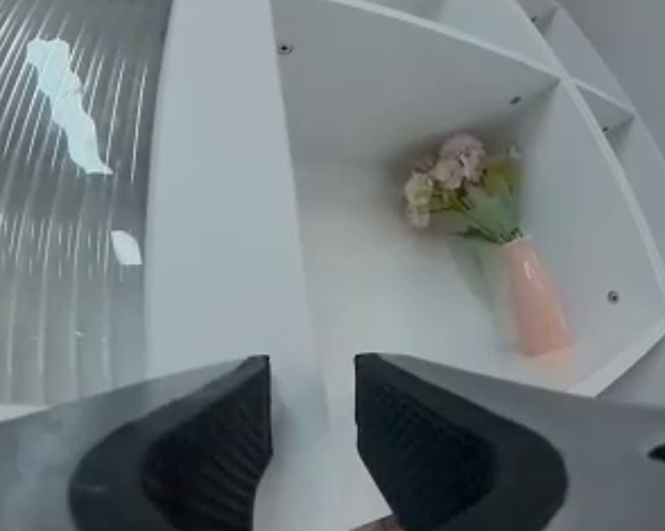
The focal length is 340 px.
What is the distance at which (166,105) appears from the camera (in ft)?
0.396

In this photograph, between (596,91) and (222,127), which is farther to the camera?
(596,91)

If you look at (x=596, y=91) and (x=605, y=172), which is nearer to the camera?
(x=605, y=172)

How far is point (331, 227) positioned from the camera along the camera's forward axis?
43.6 centimetres

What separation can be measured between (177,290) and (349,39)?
0.841 ft

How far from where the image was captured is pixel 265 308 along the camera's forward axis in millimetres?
128

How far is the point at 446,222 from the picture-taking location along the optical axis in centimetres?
46.9

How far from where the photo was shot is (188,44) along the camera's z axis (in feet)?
0.436

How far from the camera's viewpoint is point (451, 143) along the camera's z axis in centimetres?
43.6

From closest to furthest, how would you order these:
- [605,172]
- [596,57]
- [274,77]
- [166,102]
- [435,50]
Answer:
[166,102], [274,77], [435,50], [605,172], [596,57]

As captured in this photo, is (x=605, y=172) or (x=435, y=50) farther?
(x=605, y=172)

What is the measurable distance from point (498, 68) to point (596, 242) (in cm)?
23.3

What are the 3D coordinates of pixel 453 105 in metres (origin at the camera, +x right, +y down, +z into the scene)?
(0.152, -0.191, 0.376)

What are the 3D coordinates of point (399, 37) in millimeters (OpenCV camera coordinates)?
(63, -202, 260)

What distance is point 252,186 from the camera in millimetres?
132

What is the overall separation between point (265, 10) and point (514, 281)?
14.81 inches

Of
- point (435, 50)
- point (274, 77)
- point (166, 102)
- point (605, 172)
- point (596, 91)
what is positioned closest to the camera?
point (166, 102)

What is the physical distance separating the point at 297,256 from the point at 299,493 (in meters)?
0.091

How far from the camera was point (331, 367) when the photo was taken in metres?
0.397

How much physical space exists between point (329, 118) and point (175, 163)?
27.4cm

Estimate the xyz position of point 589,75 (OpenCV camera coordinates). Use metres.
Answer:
(0.524, -0.350, 0.526)

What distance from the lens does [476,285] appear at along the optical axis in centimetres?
49.7

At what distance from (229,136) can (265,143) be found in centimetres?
1.6
